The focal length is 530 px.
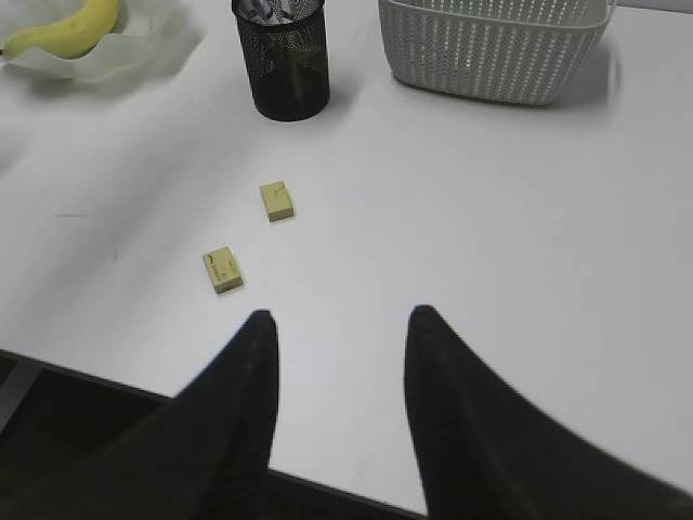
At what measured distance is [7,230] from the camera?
1.424ft

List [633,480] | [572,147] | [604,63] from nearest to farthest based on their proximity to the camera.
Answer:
[633,480] < [572,147] < [604,63]

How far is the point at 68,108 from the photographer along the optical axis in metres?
0.526

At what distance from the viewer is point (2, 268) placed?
0.411m

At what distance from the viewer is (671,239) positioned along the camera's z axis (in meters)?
0.396

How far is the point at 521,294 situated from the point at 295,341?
0.161 meters

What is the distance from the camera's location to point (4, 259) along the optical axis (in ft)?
1.365

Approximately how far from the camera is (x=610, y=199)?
423 millimetres

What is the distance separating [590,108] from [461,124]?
0.393 feet

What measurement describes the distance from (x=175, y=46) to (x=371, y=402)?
44.8 cm

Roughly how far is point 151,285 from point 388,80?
0.985 feet

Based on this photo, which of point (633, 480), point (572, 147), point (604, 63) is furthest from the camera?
point (604, 63)

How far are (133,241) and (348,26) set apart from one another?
1.116ft

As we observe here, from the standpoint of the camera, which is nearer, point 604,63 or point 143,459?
point 143,459

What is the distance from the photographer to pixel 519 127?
480 millimetres

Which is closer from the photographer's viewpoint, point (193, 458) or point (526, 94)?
point (193, 458)

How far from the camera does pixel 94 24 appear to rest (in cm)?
54.7

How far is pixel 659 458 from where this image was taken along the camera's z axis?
0.304 metres

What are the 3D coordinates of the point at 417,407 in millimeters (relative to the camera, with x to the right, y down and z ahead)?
(14, 34, 107)

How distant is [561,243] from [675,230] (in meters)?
0.086

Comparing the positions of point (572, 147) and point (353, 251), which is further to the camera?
point (572, 147)

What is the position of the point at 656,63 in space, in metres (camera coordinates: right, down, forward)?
(0.304, -0.174, 0.529)

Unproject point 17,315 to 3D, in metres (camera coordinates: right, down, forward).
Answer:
(-0.237, 0.054, 0.383)
